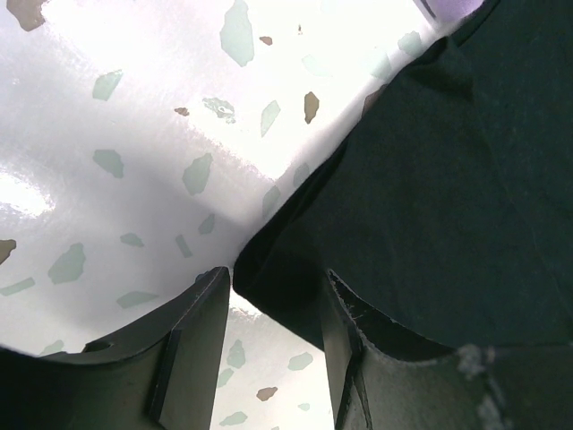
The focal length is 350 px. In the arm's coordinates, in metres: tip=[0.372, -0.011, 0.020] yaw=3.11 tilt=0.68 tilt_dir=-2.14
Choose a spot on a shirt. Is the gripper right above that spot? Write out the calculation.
Shirt: pixel (448, 179)
Where the gripper would land: (266, 267)
Offset right in the picture ~ 0.101 m
Offset up in the picture ~ 0.034 m
Picture right, in the arm's axes = (cos(yaw), sin(yaw)) = (cos(3.11), sin(3.11)) = (-1.000, 0.032)
Picture up, in the arm's axes = (-sin(yaw), cos(yaw)) = (-0.032, -1.000)
Move = offset right * picture right + offset up * picture up = 0.101 * (-1.000, 0.032) + 0.034 * (-0.032, -1.000) = (-0.102, -0.031) m
Target = tip + move = (0.372, -0.011) + (-0.102, -0.031) = (0.270, -0.042) m
Distance to move = sqrt((-0.102)**2 + (-0.031)**2) = 0.107 m
Lined up (within 0.02 m)? 0.107 >= 0.02, so no
